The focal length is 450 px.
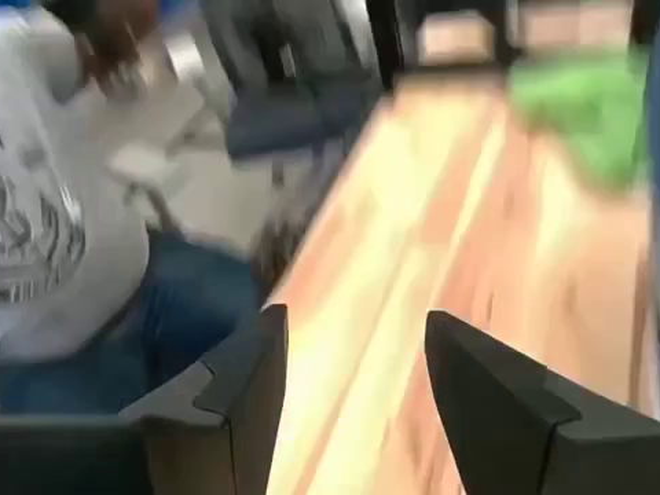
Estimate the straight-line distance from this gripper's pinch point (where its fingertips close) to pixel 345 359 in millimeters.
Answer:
356

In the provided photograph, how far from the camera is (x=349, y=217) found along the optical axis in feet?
1.916

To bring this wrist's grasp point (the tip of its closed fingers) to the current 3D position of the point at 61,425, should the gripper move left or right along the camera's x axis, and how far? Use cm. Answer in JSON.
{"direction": "left", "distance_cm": 2.8}

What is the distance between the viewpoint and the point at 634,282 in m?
0.415

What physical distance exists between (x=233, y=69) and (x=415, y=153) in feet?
4.002

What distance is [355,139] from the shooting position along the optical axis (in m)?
0.695

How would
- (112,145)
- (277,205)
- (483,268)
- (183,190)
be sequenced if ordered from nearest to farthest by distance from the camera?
(483,268) < (277,205) < (183,190) < (112,145)

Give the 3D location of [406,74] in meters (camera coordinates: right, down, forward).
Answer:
(0.129, -0.293, 0.758)

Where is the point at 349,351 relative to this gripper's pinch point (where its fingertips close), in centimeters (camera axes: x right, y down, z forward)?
(1.3, 8.8, 34.7)

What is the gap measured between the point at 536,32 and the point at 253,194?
150.6cm

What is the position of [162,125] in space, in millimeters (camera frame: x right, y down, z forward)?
(-1081, -785, 2830)

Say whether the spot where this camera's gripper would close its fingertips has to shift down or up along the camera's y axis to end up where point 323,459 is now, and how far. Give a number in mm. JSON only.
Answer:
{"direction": "down", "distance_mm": 170}

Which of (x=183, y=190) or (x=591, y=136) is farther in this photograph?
(x=183, y=190)

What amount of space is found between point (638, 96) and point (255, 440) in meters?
0.624

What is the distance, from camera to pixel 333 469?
15.14 inches

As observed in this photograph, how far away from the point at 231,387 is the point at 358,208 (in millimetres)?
534

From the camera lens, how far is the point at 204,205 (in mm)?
2120

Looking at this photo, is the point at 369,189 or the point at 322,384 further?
the point at 369,189

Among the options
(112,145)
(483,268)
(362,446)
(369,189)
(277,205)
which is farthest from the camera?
(112,145)

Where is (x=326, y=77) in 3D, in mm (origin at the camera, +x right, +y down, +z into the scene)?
(-7, -316, 828)

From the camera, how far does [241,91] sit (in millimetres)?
1675

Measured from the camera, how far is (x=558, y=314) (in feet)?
1.368

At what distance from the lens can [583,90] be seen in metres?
0.563

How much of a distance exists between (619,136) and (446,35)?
1.315 feet

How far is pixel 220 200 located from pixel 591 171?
1805 mm

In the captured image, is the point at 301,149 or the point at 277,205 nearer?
the point at 301,149

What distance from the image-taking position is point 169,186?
2.325 metres
